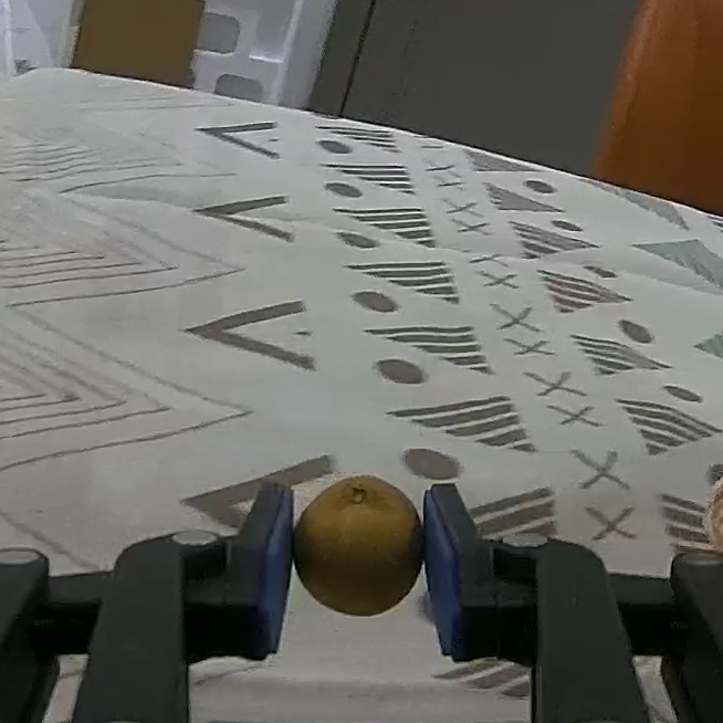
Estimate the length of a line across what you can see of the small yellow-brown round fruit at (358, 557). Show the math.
True size ≈ 2.2 cm
Edges: (358, 477), (358, 615)
Size in pixels = 615 - 477 = 138 px
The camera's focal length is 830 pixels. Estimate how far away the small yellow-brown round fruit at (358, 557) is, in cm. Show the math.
Distance = focal length * true size / size in pixels = 830 * 2.2 / 138 = 13.2 cm
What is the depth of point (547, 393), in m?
0.303
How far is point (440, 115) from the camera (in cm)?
172.8
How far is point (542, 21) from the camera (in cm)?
162.5
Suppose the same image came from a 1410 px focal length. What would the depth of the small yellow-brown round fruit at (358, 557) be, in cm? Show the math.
Distance = focal length * true size / size in pixels = 1410 * 2.2 / 138 = 22.5 cm
